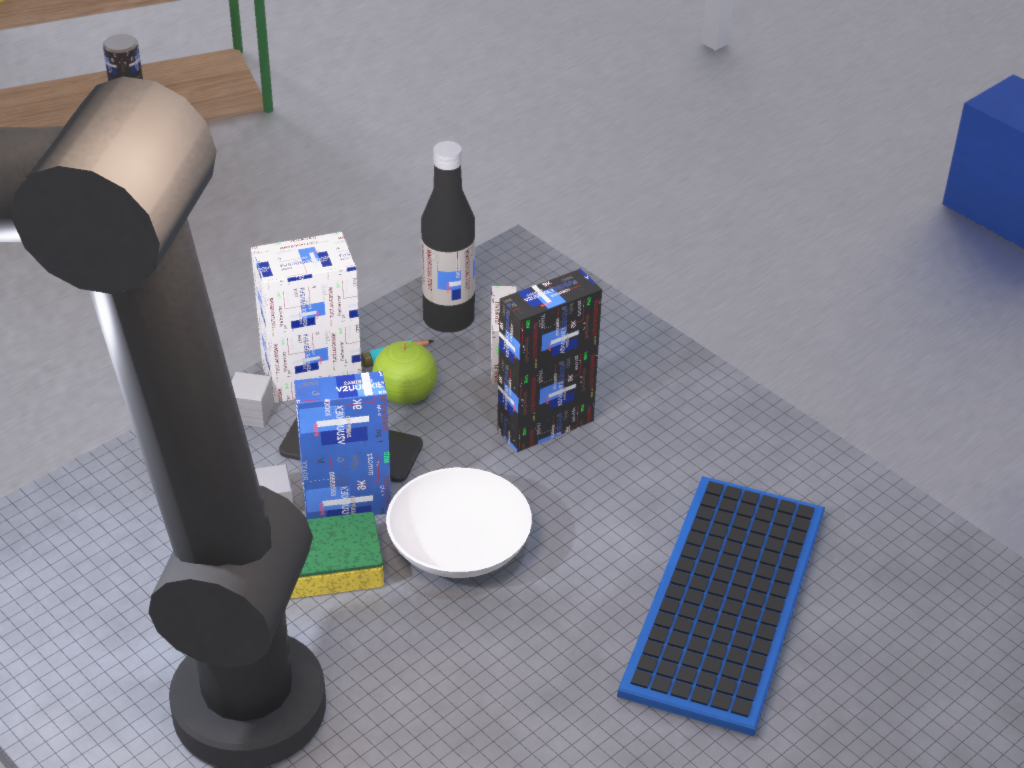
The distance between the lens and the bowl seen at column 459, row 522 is 1.8m.
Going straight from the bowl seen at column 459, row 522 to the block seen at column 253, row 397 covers 0.3m.
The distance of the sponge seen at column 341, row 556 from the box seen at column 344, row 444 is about 0.1m.
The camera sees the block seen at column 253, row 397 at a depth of 1.9m.
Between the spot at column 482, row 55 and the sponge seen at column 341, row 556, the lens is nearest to the sponge seen at column 341, row 556.
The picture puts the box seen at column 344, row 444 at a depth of 1.7m.
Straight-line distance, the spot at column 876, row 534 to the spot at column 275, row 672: 0.6m.
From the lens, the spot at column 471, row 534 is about 1.8m away.
